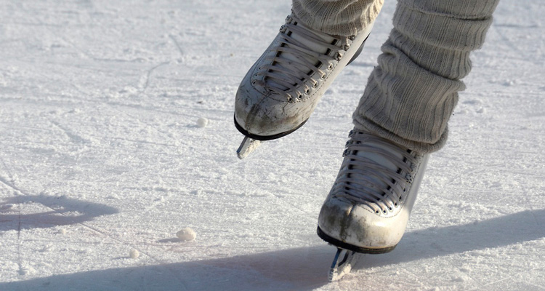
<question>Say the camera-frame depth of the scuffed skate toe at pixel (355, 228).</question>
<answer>Around 1119mm</answer>
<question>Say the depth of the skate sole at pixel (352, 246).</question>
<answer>Around 1124mm</answer>
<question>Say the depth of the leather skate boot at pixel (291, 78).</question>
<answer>Around 1268mm</answer>
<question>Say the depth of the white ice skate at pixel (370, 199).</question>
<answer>Around 1150mm</answer>
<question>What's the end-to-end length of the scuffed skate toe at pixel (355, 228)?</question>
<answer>Around 97mm</answer>
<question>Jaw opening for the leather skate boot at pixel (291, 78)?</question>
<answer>Around 97mm</answer>
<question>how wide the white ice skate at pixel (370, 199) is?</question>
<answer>Around 96mm</answer>
